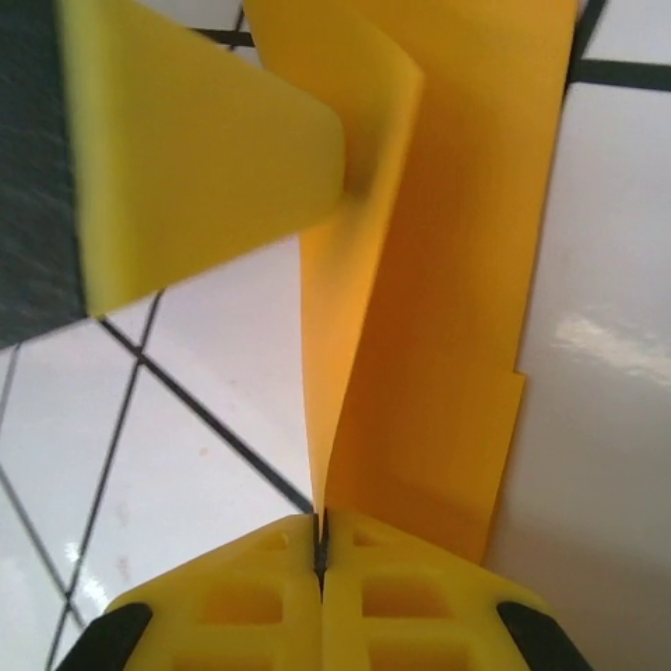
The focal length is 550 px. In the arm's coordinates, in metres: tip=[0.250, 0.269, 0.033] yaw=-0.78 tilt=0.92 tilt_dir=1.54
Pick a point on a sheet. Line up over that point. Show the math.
Sheet: pixel (450, 280)
Where the gripper would land: (387, 529)
Gap right in the picture ≈ 0.016 m
Gap up in the picture ≈ 0.047 m
Picture right, in the arm's axes = (cos(yaw), sin(yaw)) = (cos(-0.78), sin(-0.78)) = (0.711, -0.703)
Picture up, in the arm's axes = (-sin(yaw), cos(yaw)) = (0.703, 0.711)
Move = gap right × picture right + gap up × picture up = 0.016 × (0.711, -0.703) + 0.047 × (0.703, 0.711) = (0.044, 0.022) m
New position = tip + move = (0.250, 0.269) + (0.044, 0.022) = (0.294, 0.291) m
Length of the move = √(0.044² + 0.022²) = 0.049 m
Lined up to begin with (within 0.02 m)? 0.049 ≥ 0.02, so no
